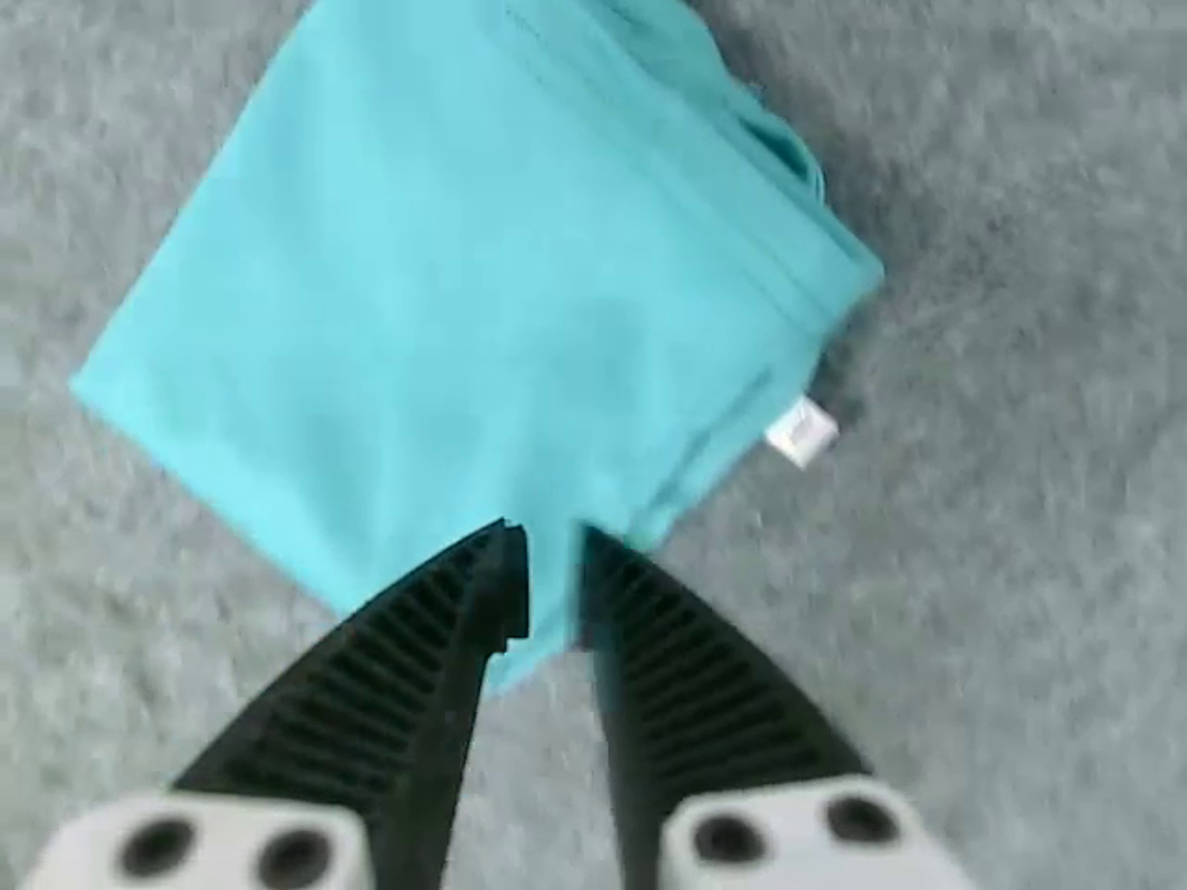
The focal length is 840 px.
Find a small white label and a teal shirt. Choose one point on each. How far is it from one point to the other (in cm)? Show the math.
Small white label: at (802, 432), depth ≈ 20.6 cm
Teal shirt: at (466, 316), depth ≈ 20.1 cm
Gap in the image plane ≈ 8.6 cm
Depth gap = 20.6 − 20.1 = 0.5 cm
Total distance = √(gap in the image plane² + depth gap²) = √(8.6² + 0.5²) = 8.6 cm
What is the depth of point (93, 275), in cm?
23.4
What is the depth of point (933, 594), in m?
0.221
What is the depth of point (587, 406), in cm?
19.9
